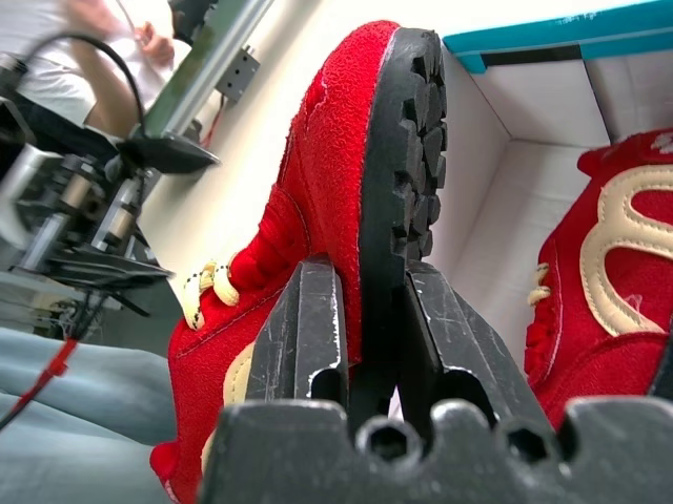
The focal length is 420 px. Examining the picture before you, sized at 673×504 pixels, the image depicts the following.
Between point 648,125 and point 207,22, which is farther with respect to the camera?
point 207,22

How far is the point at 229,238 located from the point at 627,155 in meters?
0.322

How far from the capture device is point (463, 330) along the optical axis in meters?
0.068

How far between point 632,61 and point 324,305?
17.2 centimetres

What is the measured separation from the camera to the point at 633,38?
15.0 centimetres

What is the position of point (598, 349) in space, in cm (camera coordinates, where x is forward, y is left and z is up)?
(13.9, -9.0, -3.3)

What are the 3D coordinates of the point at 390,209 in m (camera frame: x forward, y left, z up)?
(0.078, -0.011, 0.008)

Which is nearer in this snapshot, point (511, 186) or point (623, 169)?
point (623, 169)

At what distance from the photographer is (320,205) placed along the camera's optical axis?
0.087m

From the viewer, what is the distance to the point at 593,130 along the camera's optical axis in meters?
0.209

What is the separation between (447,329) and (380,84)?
5.0cm

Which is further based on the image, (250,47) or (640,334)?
(250,47)

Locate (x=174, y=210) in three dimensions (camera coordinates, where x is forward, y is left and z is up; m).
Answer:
(0.534, 0.202, 0.051)

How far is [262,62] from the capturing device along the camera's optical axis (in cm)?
54.2

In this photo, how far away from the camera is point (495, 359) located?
2.51 inches

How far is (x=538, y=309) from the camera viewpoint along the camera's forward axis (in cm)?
17.7

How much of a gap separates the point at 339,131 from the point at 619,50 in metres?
0.143

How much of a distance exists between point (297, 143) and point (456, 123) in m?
0.145

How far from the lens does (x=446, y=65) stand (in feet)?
0.663

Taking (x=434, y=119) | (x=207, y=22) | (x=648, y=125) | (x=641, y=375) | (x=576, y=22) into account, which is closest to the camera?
(x=434, y=119)

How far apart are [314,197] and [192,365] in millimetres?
75

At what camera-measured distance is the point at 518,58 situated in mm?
185

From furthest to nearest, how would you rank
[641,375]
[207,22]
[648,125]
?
[207,22] → [648,125] → [641,375]
